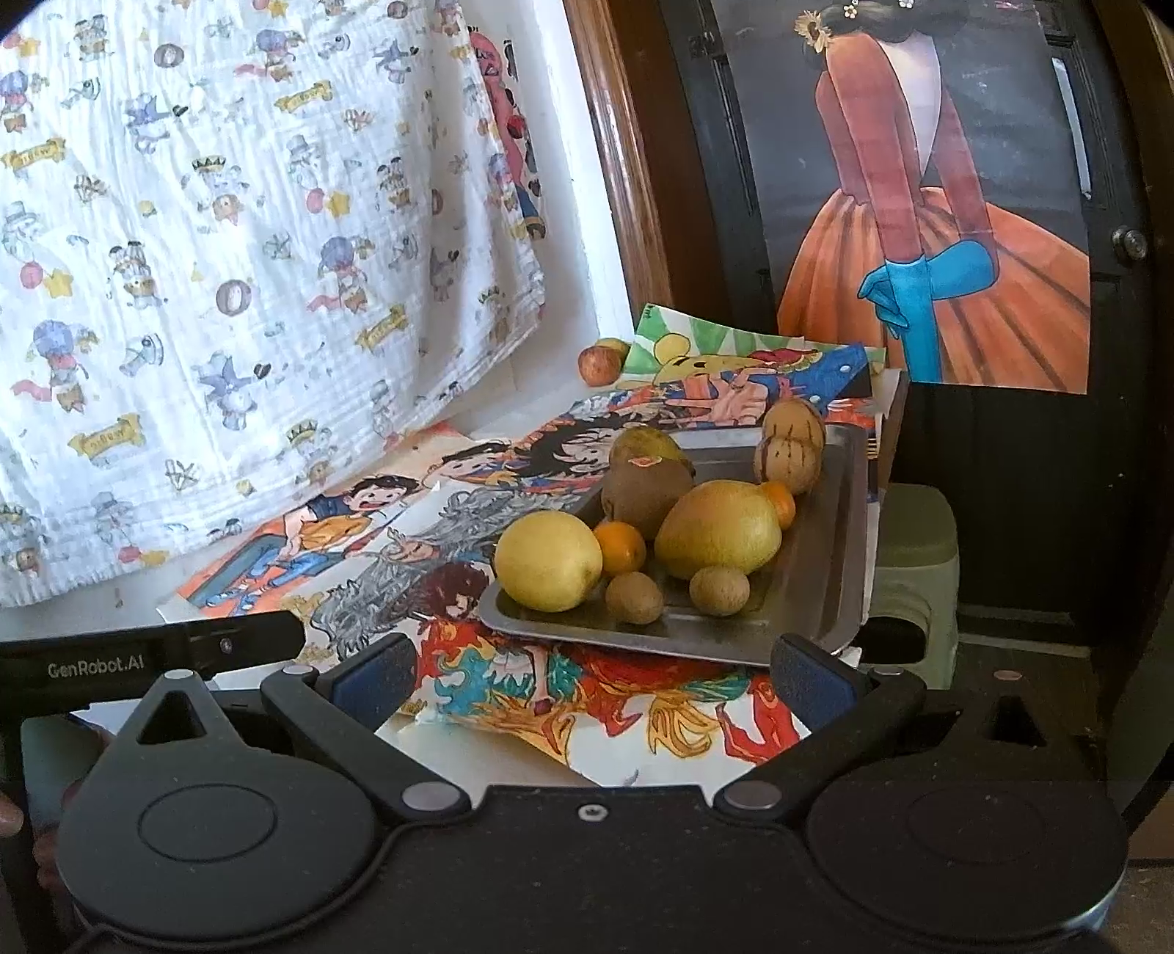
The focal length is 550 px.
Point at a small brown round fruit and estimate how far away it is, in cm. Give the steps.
Pixel: (633, 597)
Edge pixels: (605, 598), (662, 598)
Span in the image = 662 - 605 = 57 px
True span ≈ 2.9 cm
Distance from the camera = focal length × true span / span in the image = 550 × 2.9 / 57 = 28.0 cm
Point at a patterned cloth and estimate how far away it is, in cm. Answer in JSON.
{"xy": [271, 223], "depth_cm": 40.7}
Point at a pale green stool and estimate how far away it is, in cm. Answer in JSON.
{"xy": [915, 588], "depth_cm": 71.9}
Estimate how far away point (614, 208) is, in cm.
77.1
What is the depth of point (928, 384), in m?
0.821
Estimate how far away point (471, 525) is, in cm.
42.8
